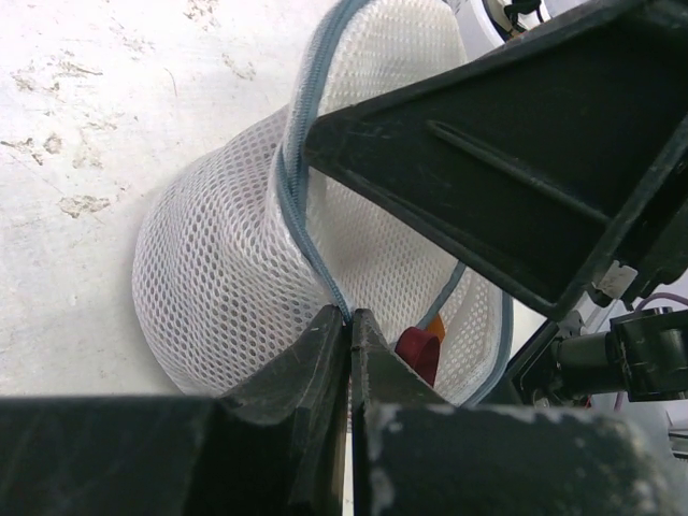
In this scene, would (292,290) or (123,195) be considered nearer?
(292,290)

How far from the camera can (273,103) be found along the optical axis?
33.6 centimetres

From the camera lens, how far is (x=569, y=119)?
103 mm

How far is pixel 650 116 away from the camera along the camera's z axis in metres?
0.10

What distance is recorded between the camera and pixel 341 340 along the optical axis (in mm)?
119

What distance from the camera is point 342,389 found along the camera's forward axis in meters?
0.11

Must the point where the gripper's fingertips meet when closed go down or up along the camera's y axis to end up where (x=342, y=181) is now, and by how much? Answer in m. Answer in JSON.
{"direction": "up", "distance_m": 0.040}

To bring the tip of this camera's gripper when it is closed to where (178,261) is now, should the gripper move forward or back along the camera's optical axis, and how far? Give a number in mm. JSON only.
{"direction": "forward", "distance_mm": 30}

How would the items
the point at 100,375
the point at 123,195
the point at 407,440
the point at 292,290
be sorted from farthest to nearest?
the point at 123,195 > the point at 100,375 > the point at 292,290 > the point at 407,440

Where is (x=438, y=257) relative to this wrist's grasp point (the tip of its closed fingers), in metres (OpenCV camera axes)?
(0.039, -0.019, 0.052)

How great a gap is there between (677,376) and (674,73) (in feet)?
1.29

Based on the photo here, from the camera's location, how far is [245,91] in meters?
0.32

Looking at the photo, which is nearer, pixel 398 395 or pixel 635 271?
pixel 398 395

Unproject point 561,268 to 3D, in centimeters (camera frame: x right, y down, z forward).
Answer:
(5.2, 0.2, 10.7)

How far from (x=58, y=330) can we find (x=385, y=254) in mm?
147

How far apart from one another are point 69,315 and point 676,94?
0.768 ft

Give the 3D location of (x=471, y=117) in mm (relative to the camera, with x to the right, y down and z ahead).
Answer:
(31, -34, 112)

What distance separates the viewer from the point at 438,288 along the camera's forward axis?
0.20m

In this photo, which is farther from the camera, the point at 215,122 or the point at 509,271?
the point at 215,122

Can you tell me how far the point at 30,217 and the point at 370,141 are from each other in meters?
0.17

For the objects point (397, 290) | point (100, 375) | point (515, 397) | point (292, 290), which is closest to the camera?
point (292, 290)

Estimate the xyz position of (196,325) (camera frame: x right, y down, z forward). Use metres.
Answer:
(-0.056, 0.026, 0.180)

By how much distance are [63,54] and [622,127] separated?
265mm

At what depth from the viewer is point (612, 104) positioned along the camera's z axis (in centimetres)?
9.9

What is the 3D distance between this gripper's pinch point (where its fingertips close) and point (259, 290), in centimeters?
3.1

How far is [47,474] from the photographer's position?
31 mm

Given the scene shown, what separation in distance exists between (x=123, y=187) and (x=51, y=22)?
0.09m
